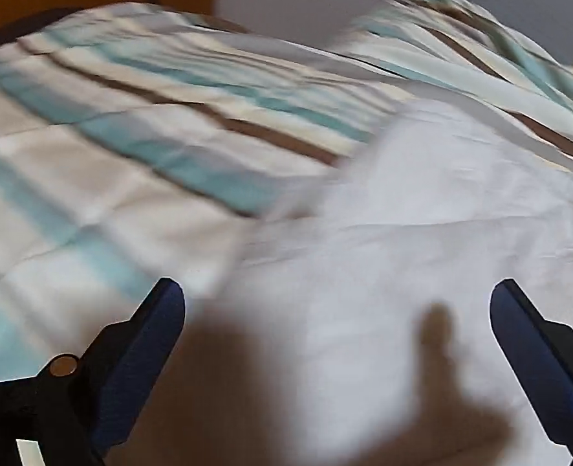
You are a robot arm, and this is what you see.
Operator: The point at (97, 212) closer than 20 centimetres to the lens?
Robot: no
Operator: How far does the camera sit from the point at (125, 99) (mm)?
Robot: 371 millimetres
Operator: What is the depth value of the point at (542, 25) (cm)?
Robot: 67.5 centimetres
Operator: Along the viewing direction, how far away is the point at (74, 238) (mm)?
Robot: 246 millimetres
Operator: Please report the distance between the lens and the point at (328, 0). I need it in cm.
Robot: 124.2 centimetres
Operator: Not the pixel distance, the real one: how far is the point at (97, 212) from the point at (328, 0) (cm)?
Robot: 129.3 centimetres
